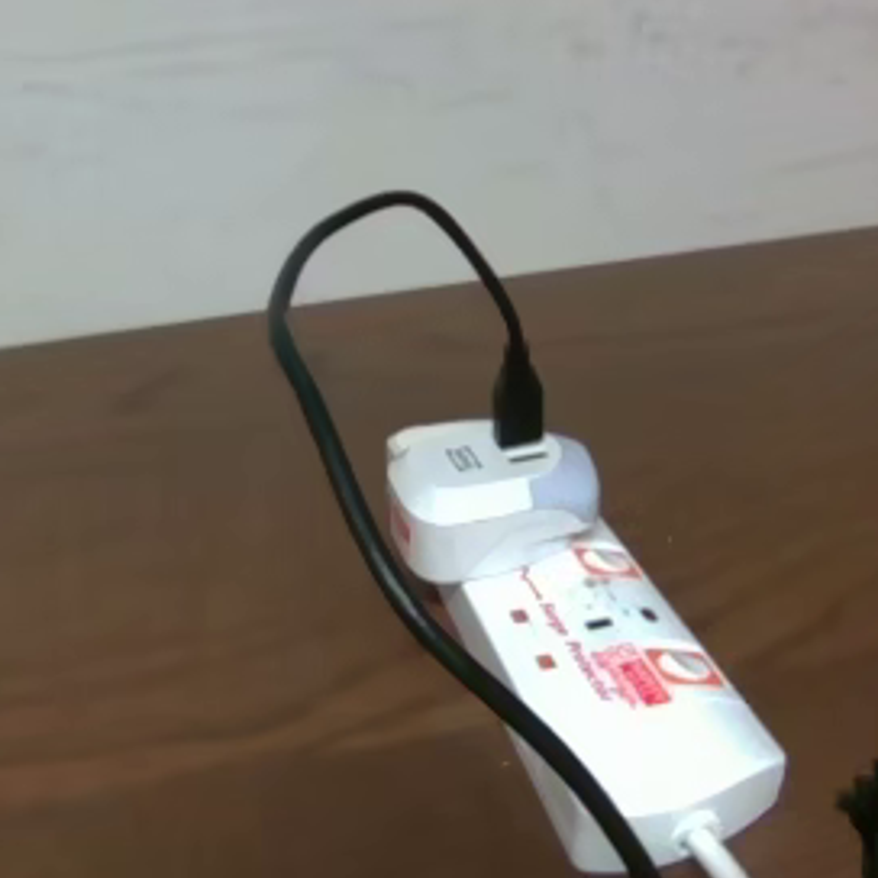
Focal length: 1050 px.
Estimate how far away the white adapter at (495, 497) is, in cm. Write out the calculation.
True size ≈ 6.9 cm
Endpoints: (393, 508), (595, 488)
Apparent size = √((595 - 393)² + (508 - 488)²) = 203 px
Distance from the camera = focal length · true size / apparent size = 1050 · 6.9 / 203 = 35.7 cm
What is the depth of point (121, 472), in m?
0.474
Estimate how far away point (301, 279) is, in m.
0.620
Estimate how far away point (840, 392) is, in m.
0.475
